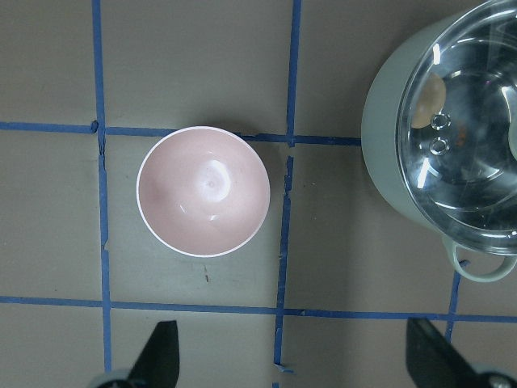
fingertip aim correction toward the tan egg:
16.9 centimeters right, 13.2 centimeters up
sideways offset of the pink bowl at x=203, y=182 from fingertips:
8.5 centimeters left
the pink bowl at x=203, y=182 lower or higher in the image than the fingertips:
higher
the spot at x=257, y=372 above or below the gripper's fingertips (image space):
below
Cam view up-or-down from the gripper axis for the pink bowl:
up
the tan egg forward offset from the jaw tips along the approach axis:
25.1 centimeters
